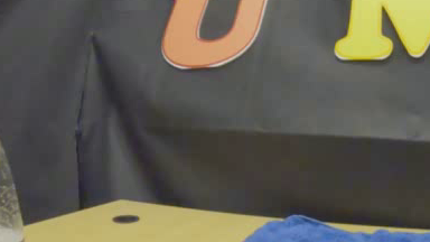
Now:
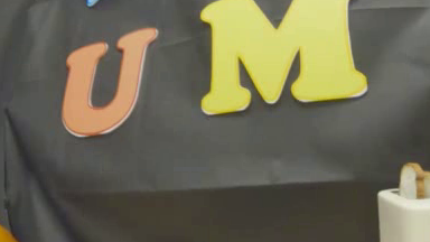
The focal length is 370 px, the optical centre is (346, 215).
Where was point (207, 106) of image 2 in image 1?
[341, 51]
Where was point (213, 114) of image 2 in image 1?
[347, 60]
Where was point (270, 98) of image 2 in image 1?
[415, 51]
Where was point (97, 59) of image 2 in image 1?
out of view
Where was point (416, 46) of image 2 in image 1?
out of view
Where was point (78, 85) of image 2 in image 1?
[185, 17]
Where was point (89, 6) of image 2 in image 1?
out of view
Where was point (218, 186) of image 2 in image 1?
[345, 137]
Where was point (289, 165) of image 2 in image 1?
[429, 124]
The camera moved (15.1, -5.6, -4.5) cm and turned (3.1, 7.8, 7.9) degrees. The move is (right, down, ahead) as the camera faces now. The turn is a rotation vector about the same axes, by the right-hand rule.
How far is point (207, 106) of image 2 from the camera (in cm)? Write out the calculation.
Same point in image 1: (341, 51)
Lens distortion: too large to triangulate
Estimated depth ≈ 73.4 cm
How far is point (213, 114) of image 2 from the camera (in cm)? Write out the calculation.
Same point in image 1: (347, 60)
Lens distortion: too large to triangulate
Estimated depth ≈ 73.5 cm
